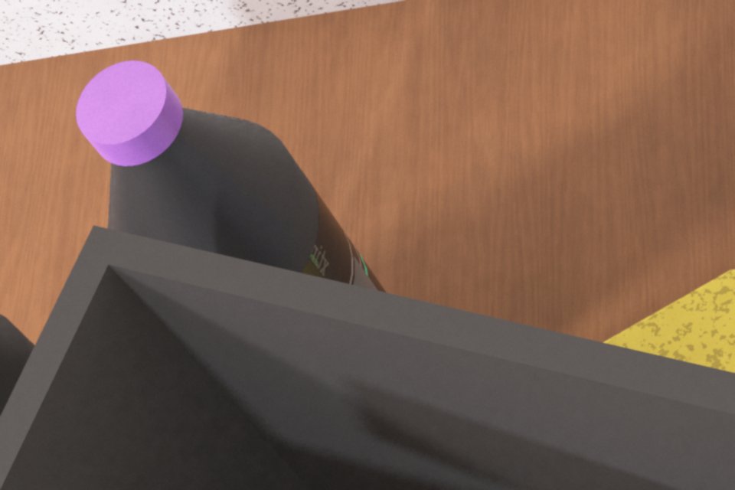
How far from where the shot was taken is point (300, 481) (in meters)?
0.764

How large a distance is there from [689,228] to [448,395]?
24.1 cm

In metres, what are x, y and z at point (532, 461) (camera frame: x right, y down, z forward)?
(0.048, 0.063, 0.645)

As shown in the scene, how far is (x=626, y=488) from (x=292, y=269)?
5.83 inches

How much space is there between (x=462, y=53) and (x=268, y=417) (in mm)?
250

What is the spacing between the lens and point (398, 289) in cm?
86.5

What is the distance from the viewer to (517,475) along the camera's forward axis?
2.177ft

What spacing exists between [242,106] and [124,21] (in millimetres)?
68

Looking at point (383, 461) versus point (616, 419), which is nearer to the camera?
point (616, 419)

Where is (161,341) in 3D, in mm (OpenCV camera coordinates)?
(-62, 29, 668)

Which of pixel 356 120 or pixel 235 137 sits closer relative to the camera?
pixel 235 137

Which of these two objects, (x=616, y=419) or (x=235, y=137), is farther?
(x=235, y=137)

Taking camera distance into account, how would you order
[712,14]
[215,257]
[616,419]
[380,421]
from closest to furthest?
[616,419] → [215,257] → [380,421] → [712,14]

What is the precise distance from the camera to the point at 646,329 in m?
0.793

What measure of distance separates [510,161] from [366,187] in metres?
0.060

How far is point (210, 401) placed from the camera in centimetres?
70.0

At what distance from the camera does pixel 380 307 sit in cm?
59.7

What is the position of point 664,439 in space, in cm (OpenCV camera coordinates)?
(7.8, 5.1, 58.5)

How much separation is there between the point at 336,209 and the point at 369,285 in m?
0.117

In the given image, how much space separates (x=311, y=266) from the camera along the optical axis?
734mm

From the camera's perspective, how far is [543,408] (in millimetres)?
600

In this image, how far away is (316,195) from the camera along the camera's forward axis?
0.744 meters

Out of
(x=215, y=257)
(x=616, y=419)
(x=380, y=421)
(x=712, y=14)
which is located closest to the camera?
(x=616, y=419)
